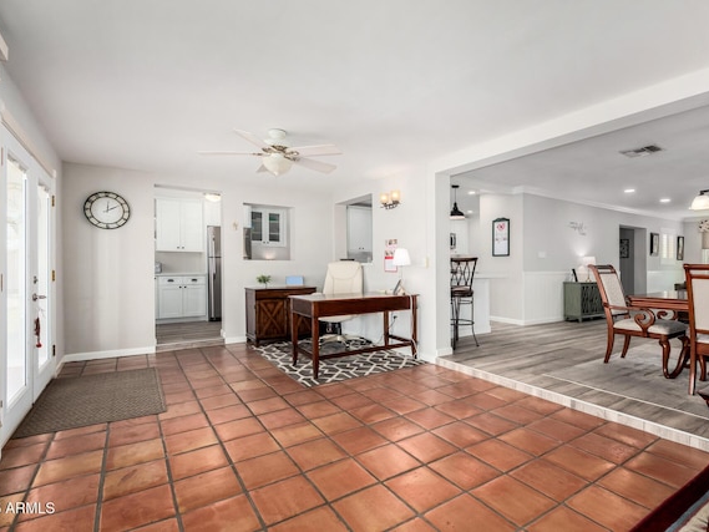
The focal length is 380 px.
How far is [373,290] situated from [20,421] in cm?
393

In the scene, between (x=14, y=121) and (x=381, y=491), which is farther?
(x=14, y=121)

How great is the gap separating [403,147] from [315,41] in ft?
6.62

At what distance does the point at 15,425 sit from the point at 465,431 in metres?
3.13

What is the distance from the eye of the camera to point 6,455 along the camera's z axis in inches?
93.2

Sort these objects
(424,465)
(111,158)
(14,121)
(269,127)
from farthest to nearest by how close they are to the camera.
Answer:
(111,158) → (269,127) → (14,121) → (424,465)

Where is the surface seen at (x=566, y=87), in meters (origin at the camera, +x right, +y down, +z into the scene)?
(1.48, -1.24, 2.61)

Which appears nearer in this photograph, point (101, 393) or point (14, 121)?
point (14, 121)

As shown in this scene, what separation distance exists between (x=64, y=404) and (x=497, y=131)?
4.45 m

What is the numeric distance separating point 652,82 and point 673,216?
933 centimetres

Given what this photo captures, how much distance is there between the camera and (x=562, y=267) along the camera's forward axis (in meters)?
7.26

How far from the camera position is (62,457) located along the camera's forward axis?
233cm

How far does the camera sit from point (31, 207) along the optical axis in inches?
125

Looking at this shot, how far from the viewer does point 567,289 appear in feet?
23.2

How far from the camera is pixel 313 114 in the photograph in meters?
3.13

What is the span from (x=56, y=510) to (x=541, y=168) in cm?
586

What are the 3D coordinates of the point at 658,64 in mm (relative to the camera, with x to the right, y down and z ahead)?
(1867, -1238, 2275)

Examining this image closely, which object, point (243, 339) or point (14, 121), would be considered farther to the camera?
point (243, 339)

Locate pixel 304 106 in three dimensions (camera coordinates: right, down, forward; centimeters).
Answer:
(-39, -125, 299)

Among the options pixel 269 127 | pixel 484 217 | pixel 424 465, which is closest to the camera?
pixel 424 465

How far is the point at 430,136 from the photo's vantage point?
3.65m

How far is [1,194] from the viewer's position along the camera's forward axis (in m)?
2.38

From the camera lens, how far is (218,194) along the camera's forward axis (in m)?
5.79
